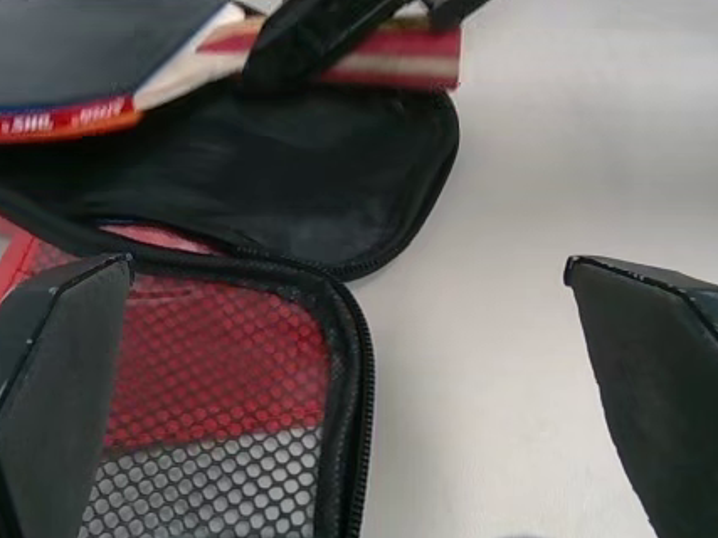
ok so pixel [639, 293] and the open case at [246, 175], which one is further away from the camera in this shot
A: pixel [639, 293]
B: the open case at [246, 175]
B
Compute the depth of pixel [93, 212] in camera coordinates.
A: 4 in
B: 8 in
B
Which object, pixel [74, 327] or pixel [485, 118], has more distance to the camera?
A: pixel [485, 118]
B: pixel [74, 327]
A
